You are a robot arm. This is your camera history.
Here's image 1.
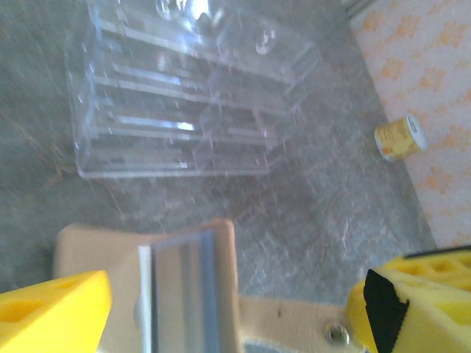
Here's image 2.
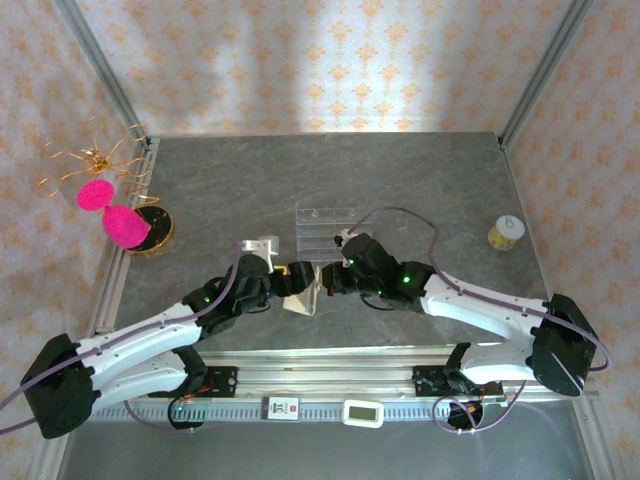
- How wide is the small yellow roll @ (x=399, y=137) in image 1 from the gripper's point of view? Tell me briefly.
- roughly 95 millimeters
